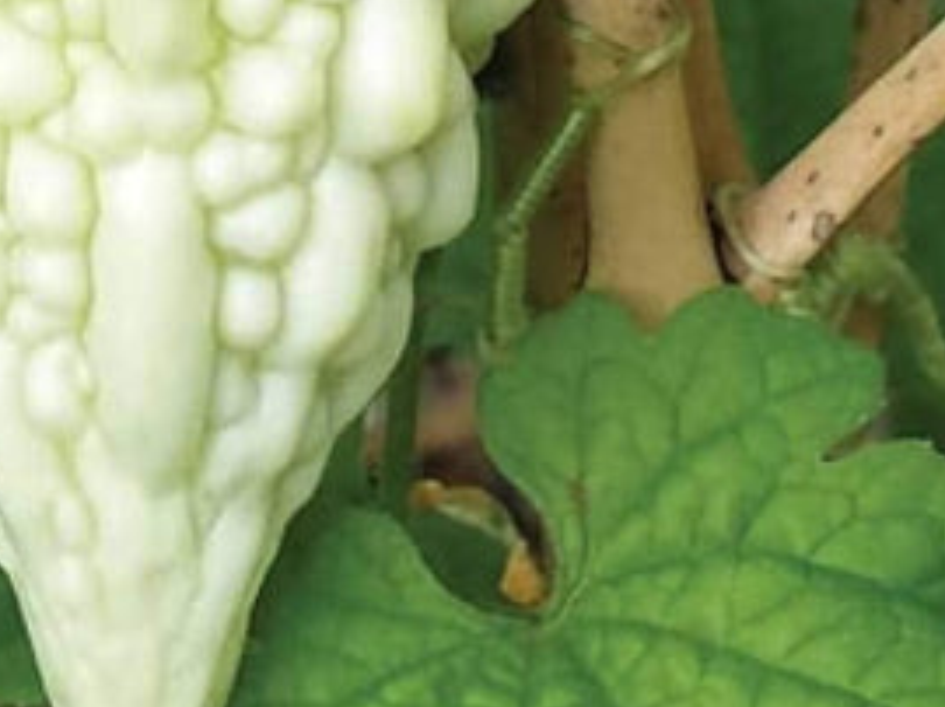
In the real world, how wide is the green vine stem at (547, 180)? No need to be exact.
approximately 4 mm
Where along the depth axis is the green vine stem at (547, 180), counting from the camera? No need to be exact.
approximately 633 mm
